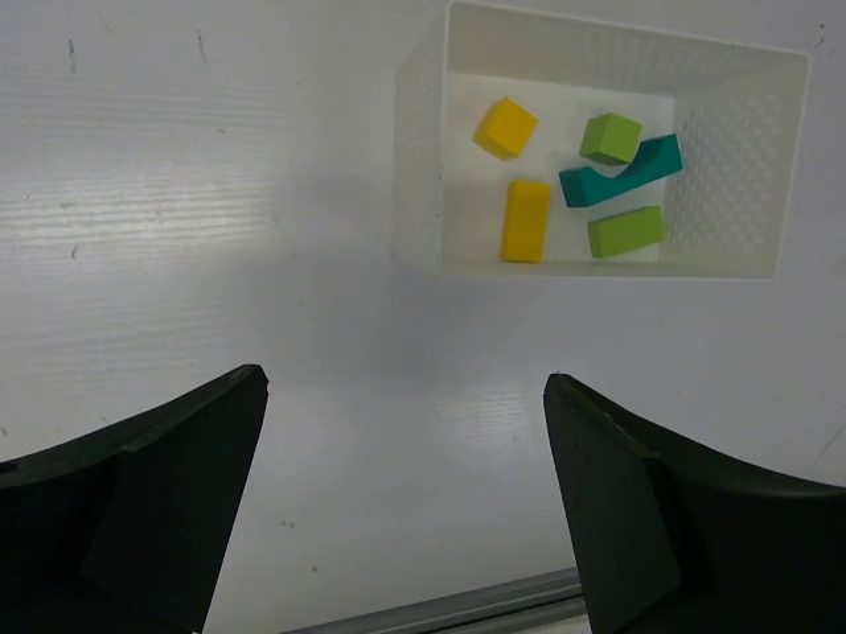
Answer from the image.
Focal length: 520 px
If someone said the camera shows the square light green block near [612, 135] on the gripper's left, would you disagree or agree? disagree
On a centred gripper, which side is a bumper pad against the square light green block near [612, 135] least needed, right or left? left
